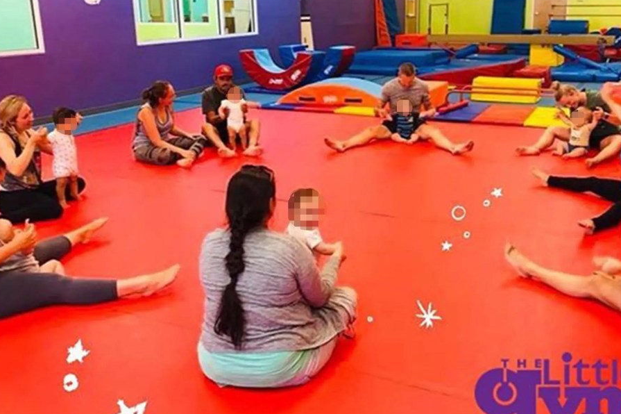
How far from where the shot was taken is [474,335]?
331 centimetres

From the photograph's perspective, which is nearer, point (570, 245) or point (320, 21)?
point (570, 245)

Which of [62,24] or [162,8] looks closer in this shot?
[62,24]

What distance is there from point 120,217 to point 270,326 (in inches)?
114

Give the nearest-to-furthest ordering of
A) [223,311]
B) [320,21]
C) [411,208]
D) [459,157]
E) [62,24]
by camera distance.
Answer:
[223,311] < [411,208] < [459,157] < [62,24] < [320,21]

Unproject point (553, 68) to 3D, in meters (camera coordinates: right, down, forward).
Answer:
(5.31, -3.03, 14.22)

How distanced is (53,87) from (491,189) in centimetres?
715

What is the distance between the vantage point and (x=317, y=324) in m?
2.97

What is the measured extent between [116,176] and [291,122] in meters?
3.33

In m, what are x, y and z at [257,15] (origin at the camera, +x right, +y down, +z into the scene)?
(-1.14, -4.15, 14.23)

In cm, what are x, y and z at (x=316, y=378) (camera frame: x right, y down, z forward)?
(3, 78, 296)

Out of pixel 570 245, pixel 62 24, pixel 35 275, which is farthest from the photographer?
pixel 62 24

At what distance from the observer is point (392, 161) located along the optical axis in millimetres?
6826

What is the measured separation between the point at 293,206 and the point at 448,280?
1.30m

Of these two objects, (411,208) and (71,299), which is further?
(411,208)

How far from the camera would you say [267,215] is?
2.70m

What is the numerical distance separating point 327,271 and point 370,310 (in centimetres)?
42

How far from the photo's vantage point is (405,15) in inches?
853

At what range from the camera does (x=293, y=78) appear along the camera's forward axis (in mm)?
12488

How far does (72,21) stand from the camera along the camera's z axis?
33.3ft

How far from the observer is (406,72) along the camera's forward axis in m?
7.40

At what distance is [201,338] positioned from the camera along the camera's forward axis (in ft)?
9.67

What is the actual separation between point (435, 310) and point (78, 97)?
8.41m
